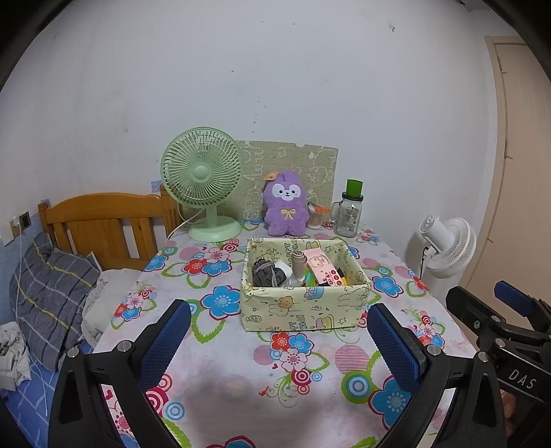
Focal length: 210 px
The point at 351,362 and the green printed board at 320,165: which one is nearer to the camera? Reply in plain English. The nearer one is the point at 351,362.
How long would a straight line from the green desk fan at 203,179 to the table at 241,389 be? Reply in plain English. The distance is about 0.452 m.
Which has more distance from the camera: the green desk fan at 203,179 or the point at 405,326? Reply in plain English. The green desk fan at 203,179 is further away.
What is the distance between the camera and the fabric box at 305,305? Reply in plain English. Close to 0.298 m.
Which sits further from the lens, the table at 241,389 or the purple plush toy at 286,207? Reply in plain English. The farther one is the purple plush toy.
